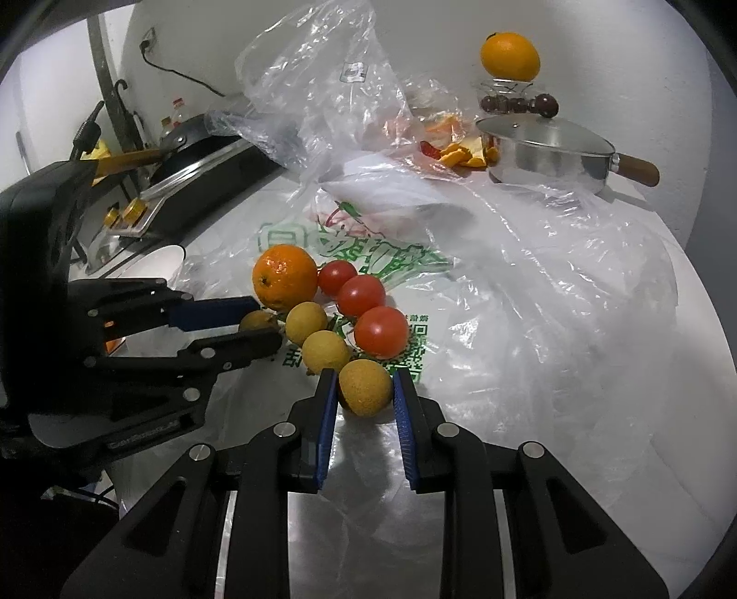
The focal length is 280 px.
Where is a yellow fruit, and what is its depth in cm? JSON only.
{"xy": [364, 390], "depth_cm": 10.9}
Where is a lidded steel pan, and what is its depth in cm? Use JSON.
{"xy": [548, 152], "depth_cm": 19.3}
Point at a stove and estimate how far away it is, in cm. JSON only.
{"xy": [194, 184], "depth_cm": 32.6}
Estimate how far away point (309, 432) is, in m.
0.080
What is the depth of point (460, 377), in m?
0.131
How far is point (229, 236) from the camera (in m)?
0.316
